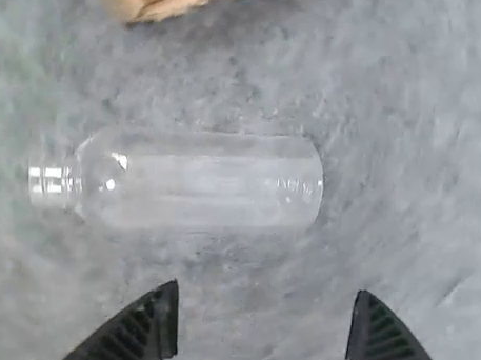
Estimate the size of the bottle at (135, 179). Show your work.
Physical span ≈ 14.7 cm
Edges: (28, 174), (322, 189)
Span in pixels = √((322 − 28)² + (189 − 174)²) = 294 px
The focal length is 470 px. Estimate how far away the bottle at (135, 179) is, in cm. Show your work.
Depth = focal length × physical span ÷ span in pixels = 470 × 14.7 ÷ 294 = 23.5 cm
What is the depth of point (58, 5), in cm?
19.0
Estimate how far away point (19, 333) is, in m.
0.215
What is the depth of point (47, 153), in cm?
20.0
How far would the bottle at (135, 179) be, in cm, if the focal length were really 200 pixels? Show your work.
Depth = focal length × physical span ÷ span in pixels = 200 × 14.7 ÷ 294 = 10.0 cm
